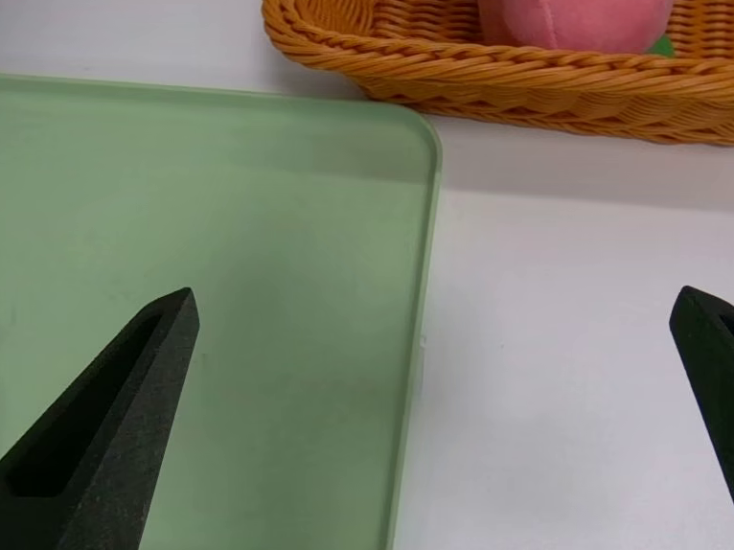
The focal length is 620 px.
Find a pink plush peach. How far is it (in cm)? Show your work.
Pixel: (567, 17)
Edges: (481, 19), (667, 19)
Apparent span = 667 - 481 = 186 px
Actual span ≈ 8.2 cm
Depth = focal length * actual span / apparent span = 620 * 8.2 / 186 = 27.3 cm
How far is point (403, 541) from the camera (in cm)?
29.2
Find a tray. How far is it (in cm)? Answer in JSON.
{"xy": [52, 197], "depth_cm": 35.7}
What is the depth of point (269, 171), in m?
0.354
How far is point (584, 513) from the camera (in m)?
0.290
